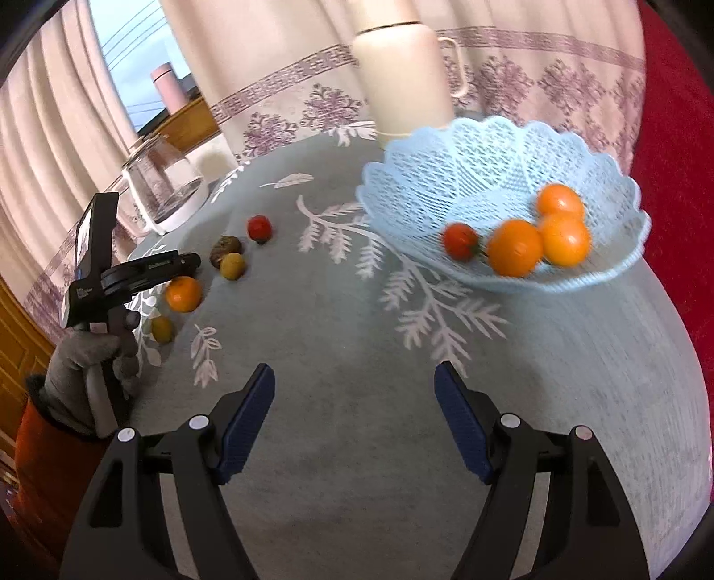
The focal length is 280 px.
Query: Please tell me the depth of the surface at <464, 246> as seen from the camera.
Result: 17.0 centimeters
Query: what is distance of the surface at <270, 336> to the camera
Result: 19.5 centimeters
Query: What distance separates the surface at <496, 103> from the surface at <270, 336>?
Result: 59.8 centimeters
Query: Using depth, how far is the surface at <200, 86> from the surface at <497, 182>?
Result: 59.8 centimeters
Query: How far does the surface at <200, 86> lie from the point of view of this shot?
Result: 38.8 centimeters
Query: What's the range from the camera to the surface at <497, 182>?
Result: 22.2 centimeters
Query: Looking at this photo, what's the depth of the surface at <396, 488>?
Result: 10.5 centimeters
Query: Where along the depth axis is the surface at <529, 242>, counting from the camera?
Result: 13.6 centimeters
